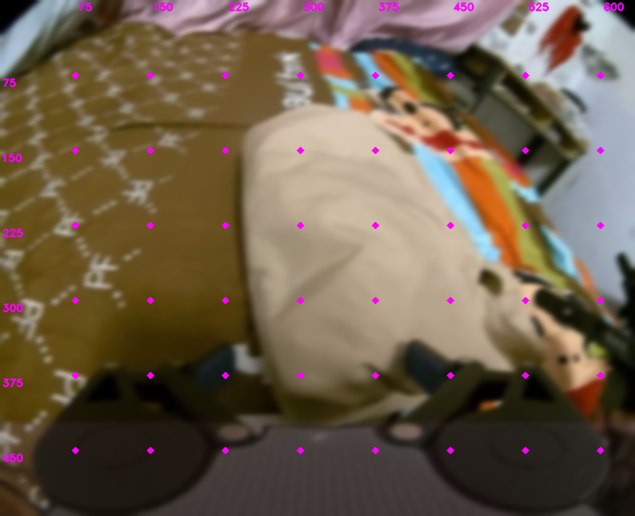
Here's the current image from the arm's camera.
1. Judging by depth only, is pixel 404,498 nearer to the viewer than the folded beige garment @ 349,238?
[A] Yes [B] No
A
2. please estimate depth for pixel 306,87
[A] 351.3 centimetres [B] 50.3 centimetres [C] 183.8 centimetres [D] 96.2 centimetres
B
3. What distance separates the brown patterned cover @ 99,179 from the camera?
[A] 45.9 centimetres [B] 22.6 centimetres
B
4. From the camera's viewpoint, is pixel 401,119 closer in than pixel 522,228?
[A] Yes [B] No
B
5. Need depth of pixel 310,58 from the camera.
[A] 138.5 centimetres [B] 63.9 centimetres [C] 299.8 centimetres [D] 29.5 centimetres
B
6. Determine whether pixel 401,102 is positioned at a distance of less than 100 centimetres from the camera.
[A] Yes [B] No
A
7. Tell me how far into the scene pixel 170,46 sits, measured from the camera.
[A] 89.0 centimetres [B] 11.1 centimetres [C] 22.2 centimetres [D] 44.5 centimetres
D
